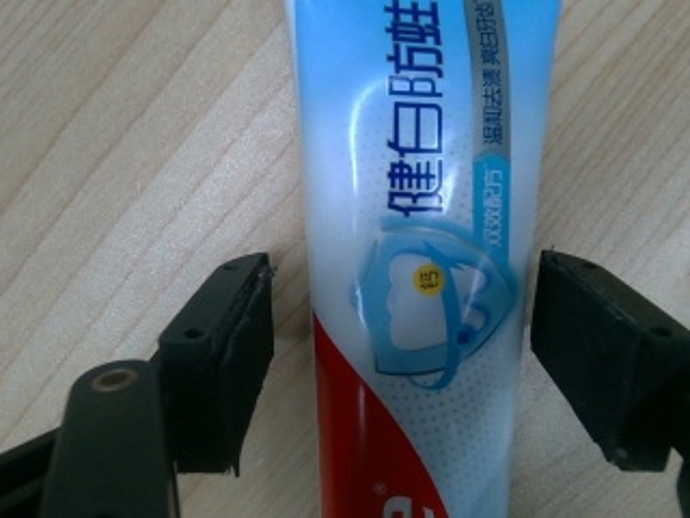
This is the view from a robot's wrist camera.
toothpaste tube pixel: (417, 216)
